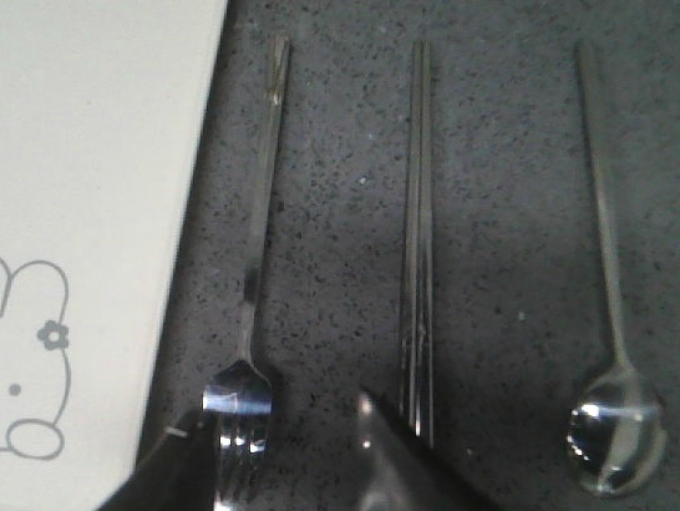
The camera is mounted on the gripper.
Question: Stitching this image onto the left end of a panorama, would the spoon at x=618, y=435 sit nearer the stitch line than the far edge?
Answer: yes

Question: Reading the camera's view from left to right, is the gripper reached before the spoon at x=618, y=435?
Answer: yes

